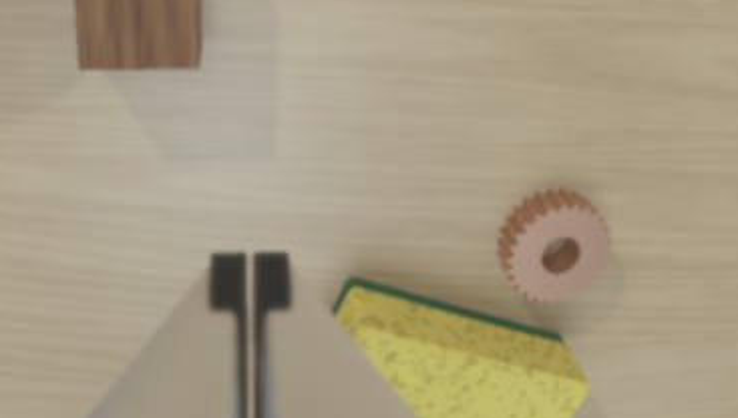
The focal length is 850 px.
Let me know the depth of the gear @ 560,264. A rough figure will do. 283 millimeters, roughly.
pixel 732,370 further than 580 millimeters from cam nope
please estimate depth for pixel 272,9
A rough figure will do. It's roughly 237 millimeters from the lens.
Tell me the distance between the camera and the sponge @ 469,376. A rough figure will do. Depth: 265 millimeters.
I need the actual distance from the gear @ 560,264 to pixel 272,9, not the on-screen one. A rough figure will do. Around 128 millimeters.
Tell me the distance between the camera and pixel 678,177. A rough figure will do. Somewhere near 285 millimeters.
